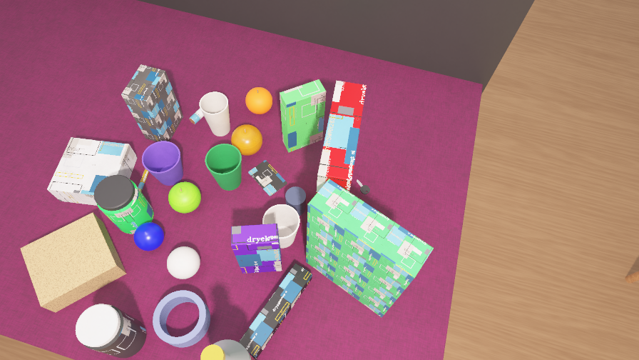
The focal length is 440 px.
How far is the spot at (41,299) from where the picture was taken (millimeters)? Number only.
840
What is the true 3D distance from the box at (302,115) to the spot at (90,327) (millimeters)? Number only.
577
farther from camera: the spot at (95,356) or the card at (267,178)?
card at (267,178)
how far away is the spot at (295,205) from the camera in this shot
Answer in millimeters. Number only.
953
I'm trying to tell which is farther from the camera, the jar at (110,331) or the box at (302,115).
box
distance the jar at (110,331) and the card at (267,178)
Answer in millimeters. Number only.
467
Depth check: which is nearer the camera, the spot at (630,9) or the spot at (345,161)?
spot at (345,161)
